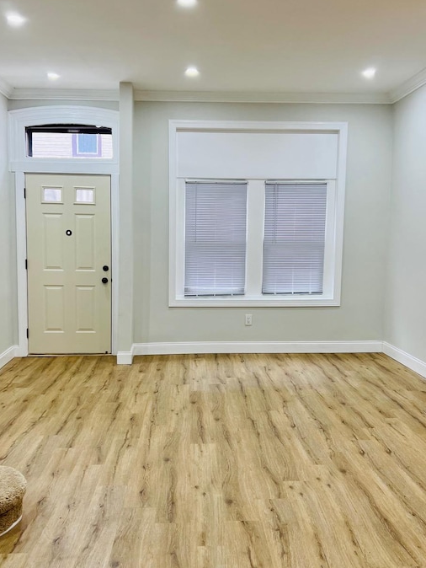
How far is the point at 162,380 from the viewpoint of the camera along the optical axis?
13.7 ft

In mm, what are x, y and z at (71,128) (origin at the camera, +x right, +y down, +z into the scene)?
(-1539, -1694, 4852)

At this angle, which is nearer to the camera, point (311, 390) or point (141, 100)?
point (311, 390)

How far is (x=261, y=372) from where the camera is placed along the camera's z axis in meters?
4.46

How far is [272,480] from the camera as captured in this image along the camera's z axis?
8.18ft

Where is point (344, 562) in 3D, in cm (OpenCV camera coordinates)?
(55, 117, 187)

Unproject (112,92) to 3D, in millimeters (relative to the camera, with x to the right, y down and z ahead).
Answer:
(-1069, -2032, 4723)

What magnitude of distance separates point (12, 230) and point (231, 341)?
8.83 feet

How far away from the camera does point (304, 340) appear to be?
5.18 meters

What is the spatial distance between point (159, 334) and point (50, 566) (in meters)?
3.27

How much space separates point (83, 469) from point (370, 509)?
1.59m

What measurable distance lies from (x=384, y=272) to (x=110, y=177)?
10.7 feet

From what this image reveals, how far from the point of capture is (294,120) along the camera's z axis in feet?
16.2

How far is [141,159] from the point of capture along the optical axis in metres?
4.83

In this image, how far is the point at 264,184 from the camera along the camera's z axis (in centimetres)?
501

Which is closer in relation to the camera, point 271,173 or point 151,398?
point 151,398

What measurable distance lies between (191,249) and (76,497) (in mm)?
3131

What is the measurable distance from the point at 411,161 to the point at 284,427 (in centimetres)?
307

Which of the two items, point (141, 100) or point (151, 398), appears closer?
point (151, 398)

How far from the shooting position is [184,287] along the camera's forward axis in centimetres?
507

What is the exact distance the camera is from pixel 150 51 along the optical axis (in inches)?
145

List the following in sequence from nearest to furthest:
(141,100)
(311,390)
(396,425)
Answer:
(396,425), (311,390), (141,100)

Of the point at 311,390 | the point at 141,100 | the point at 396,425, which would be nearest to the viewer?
the point at 396,425
